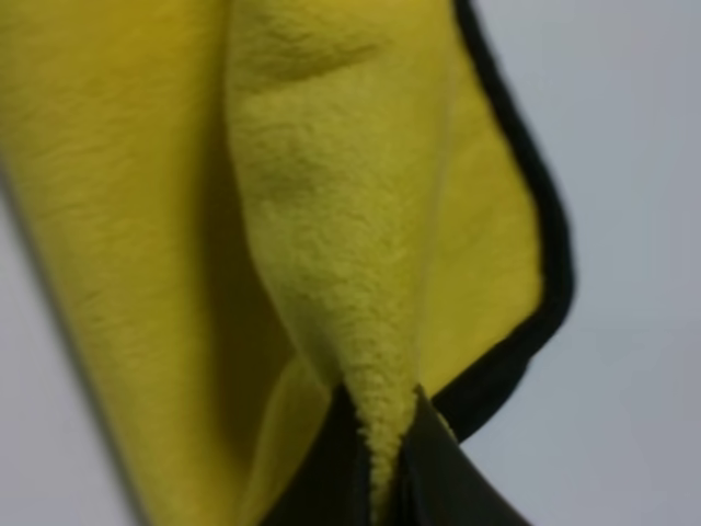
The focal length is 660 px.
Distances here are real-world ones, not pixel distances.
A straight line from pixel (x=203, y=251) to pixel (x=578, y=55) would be 14 centimetres long.
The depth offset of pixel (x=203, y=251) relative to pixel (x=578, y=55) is -5 centimetres.
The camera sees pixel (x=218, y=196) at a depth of 17 centimetres.
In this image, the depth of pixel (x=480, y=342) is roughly 20 centimetres.
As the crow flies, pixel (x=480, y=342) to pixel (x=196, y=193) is 9 centimetres.
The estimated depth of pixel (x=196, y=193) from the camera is 16 centimetres.
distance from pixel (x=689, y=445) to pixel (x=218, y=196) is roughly 18 centimetres
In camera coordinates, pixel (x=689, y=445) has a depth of 23 centimetres.
